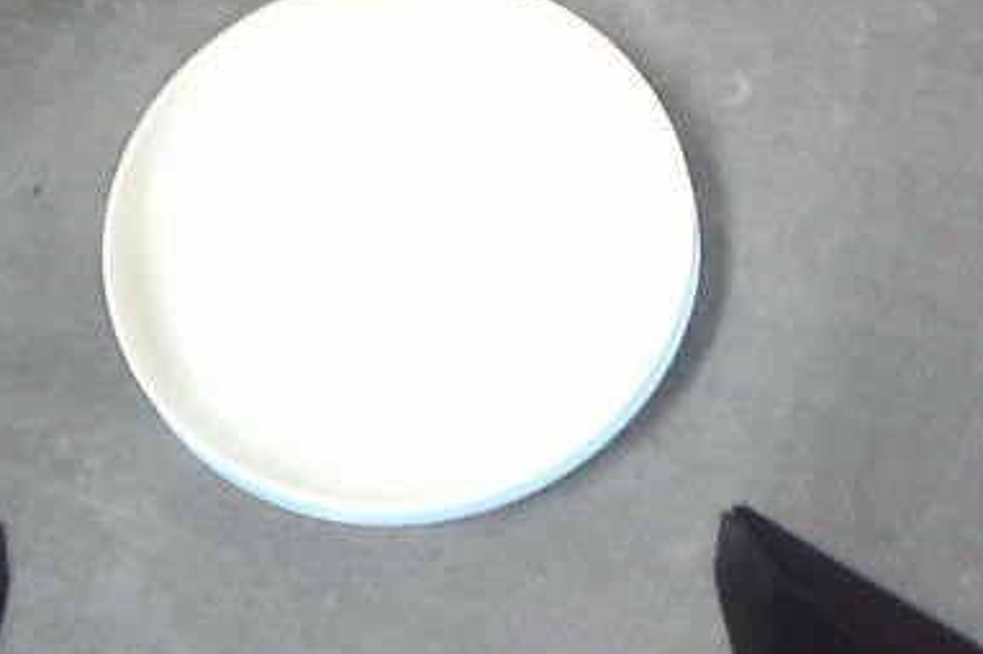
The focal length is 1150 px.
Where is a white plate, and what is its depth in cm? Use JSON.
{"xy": [401, 242], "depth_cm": 42.4}
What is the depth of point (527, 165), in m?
0.43
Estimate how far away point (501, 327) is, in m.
0.40
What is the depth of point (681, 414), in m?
0.38
